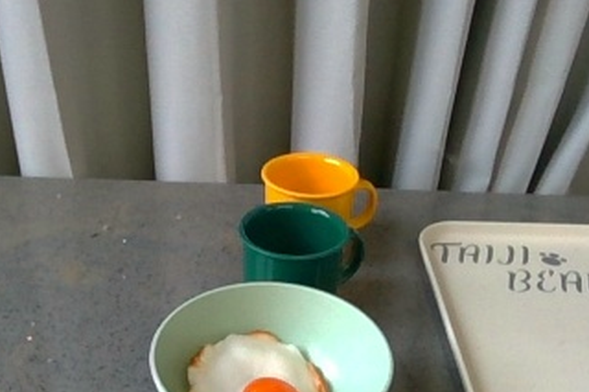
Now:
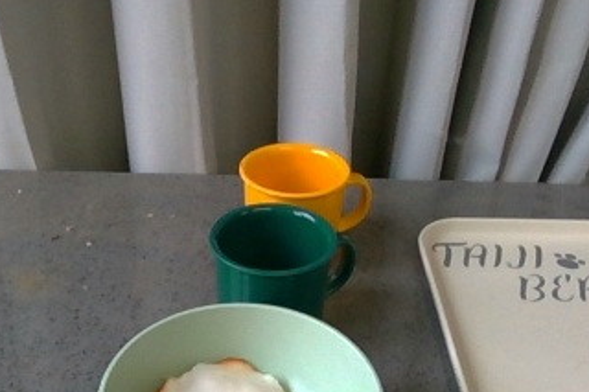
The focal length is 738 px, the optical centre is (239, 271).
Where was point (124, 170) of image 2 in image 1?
[151, 178]
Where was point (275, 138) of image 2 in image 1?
[290, 150]
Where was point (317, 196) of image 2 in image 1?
[331, 196]
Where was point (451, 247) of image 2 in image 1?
[448, 246]
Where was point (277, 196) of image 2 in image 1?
[294, 195]
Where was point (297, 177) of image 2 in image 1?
[312, 181]
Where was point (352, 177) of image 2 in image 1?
[361, 183]
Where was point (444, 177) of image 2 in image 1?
[441, 188]
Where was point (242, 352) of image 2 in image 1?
[268, 325]
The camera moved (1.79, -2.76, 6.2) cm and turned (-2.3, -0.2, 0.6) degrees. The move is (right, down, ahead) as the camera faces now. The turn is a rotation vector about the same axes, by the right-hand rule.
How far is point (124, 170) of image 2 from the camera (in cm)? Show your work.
In image 1: (151, 178)
Lens distortion: small
Without the rotation = (151, 178) rotated by (2.3, 0.2, -0.6) degrees = (152, 149)
Parallax in x = 152 - 124 = 28 px
Pixels from centre = 152 - 239 = -87 px
Depth = (focal length * move right - pixels from centre * move ahead) / parallax = (738 * 1.79 - (-87) * 6.2) / 28 = (1321.02 - (-539.4)) / 28 = 1860.42 / 28 = 66.4 cm
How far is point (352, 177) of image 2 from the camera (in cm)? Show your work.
In image 1: (361, 183)
Lens distortion: small
Without the rotation = (361, 183) rotated by (2.3, 0.2, -0.6) degrees = (363, 151)
Parallax in y = 151 - 177 = -26 px
Pixels from centre = 151 - 271 = -120 px
Depth = (focal length * move down - pixels from centre * move ahead) / parallax = (738 * (-2.76) - (-120) * 6.2) / (-26) = (-2036.88 - (-744)) / (-26) = -1292.88 / (-26) = 49.7 cm
